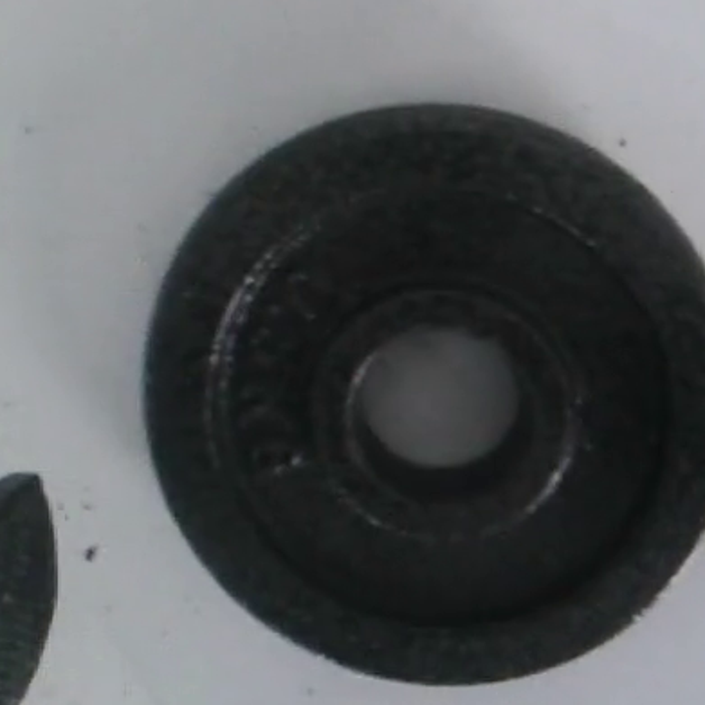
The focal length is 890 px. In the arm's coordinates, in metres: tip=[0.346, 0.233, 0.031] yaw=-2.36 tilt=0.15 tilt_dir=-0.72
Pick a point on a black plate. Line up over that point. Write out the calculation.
Black plate: pixel (621, 320)
Spot straight below the gripper: (433, 456)
Offset right in the picture ~ 0.028 m
Offset up in the picture ~ 0.026 m
Picture right, in the arm's axes = (cos(yaw), sin(yaw)) = (cos(-2.36), sin(-2.36)) = (-0.710, -0.704)
Picture up, in the arm's axes = (-sin(yaw), cos(yaw)) = (0.704, -0.710)
Move = offset right * picture right + offset up * picture up = 0.028 * (-0.710, -0.704) + 0.026 * (0.704, -0.710) = (-0.002, -0.038) m
New position = tip + move = (0.346, 0.233) + (-0.002, -0.038) = (0.344, 0.195) m
Length of the move = sqrt((-0.002)**2 + (-0.038)**2) = 0.038 m
Lined up to begin with (within 0.02 m)? 0.038 >= 0.02, so no
